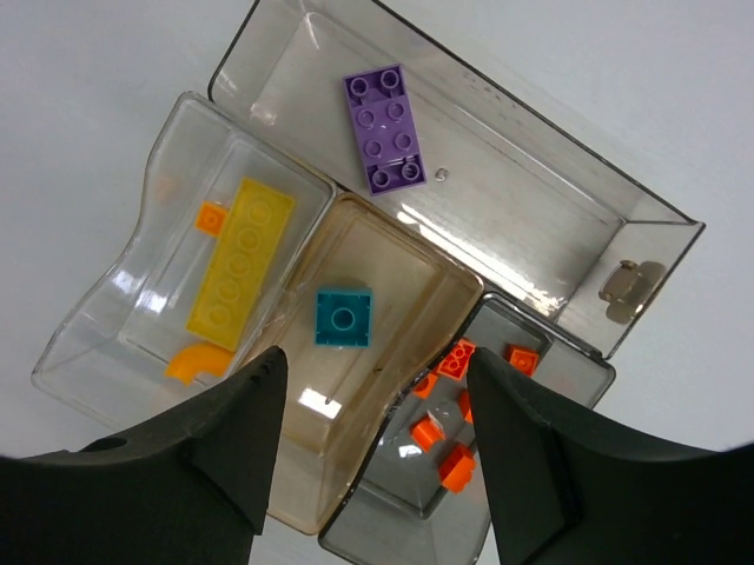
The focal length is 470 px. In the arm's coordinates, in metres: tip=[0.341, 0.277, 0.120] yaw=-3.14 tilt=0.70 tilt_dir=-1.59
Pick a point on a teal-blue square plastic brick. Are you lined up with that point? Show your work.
Teal-blue square plastic brick: at (344, 308)
Spot straight below the gripper: (374, 301)
Error right in the picture ≈ -0.016 m
Error up in the picture ≈ -0.005 m
Picture right, in the arm's axes = (cos(yaw), sin(yaw)) = (cos(-3.14), sin(-3.14)) = (-1.000, -0.002)
Picture up, in the arm's axes = (-sin(yaw), cos(yaw)) = (0.002, -1.000)
Move = error right · picture right + error up · picture up = -0.016 · (-1.000, -0.002) + (-0.005) · (0.002, -1.000) = (0.016, 0.005) m
Goal = tip + move = (0.341, 0.277) + (0.016, 0.005) = (0.357, 0.282) m
Length of the move = √(0.016² + 0.005²) = 0.017 m
Lined up (within 0.02 m)? 0.017 < 0.02, so yes
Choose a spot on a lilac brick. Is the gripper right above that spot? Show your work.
Lilac brick: at (375, 93)
Spot straight below the gripper: (374, 301)
Error right in the picture ≈ 0.002 m
Error up in the picture ≈ 0.110 m
Picture right, in the arm's axes = (cos(yaw), sin(yaw)) = (cos(-3.14), sin(-3.14)) = (-1.000, -0.002)
Picture up, in the arm's axes = (-sin(yaw), cos(yaw)) = (0.002, -1.000)
Move = error right · picture right + error up · picture up = 0.002 · (-1.000, -0.002) + 0.110 · (0.002, -1.000) = (-0.002, -0.110) m
Goal = tip + move = (0.341, 0.277) + (-0.002, -0.110) = (0.339, 0.167) m
Length of the move = √((-0.002)² + (-0.110)²) = 0.110 m
Lined up (within 0.02 m)? 0.110 ≥ 0.02, so no
